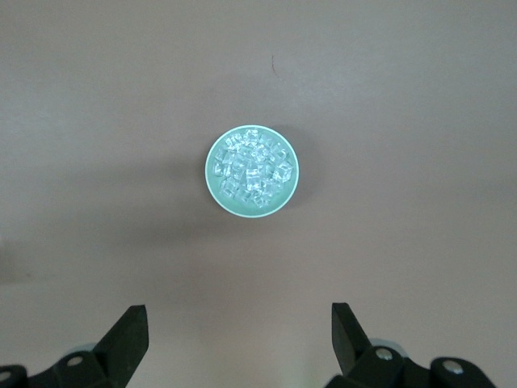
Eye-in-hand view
Prompt: Where does the ice at 251,172 sit relative to the end effector, in its frame, along all three axes?
[A] right by 0 centimeters, then up by 6 centimeters, then forward by 31 centimeters [B] right by 0 centimeters, then down by 6 centimeters, then forward by 31 centimeters
Response: [A]

